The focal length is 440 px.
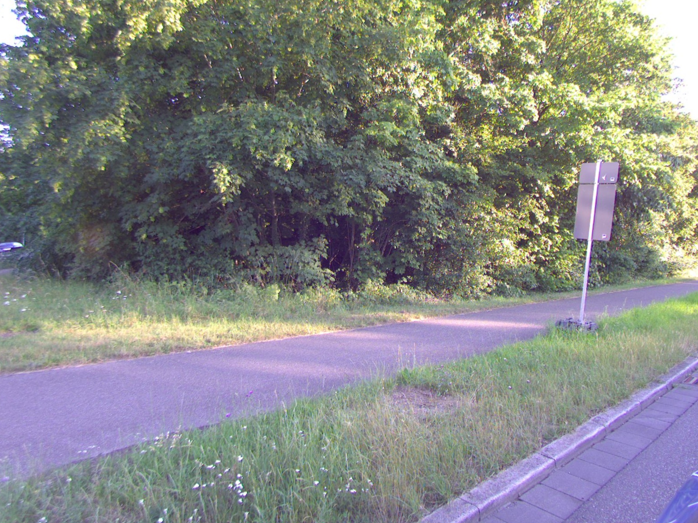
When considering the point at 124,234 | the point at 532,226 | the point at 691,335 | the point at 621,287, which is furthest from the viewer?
the point at 621,287

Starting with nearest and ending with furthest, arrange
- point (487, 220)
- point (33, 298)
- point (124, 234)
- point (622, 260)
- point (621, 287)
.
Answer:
point (33, 298)
point (124, 234)
point (487, 220)
point (621, 287)
point (622, 260)

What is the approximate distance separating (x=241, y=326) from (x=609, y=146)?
13.6 m

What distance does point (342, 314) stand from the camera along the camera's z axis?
8.45m

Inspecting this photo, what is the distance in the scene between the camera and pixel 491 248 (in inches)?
525

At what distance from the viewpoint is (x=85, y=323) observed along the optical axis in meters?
6.80

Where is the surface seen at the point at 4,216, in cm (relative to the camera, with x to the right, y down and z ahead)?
(-1011, -126, 1305)

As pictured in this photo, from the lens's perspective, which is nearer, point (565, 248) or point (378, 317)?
point (378, 317)

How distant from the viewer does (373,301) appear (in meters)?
10.7

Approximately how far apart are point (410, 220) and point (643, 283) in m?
14.1

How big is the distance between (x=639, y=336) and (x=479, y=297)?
6.48m

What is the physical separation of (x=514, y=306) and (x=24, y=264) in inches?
523

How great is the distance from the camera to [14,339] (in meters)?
5.71

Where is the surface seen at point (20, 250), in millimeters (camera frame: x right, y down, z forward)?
(-9033, -292, 12232)

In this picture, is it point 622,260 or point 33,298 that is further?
point 622,260

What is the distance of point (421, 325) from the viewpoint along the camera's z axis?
8.14 m

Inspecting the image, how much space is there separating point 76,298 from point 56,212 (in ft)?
7.16

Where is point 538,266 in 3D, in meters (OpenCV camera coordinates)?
(7.04, 0.19, 16.37)

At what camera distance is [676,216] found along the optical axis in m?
24.8

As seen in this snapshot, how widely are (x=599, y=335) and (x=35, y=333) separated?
8474 millimetres

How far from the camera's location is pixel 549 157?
1381 centimetres

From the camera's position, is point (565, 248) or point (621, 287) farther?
point (621, 287)

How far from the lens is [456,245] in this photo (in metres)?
12.3
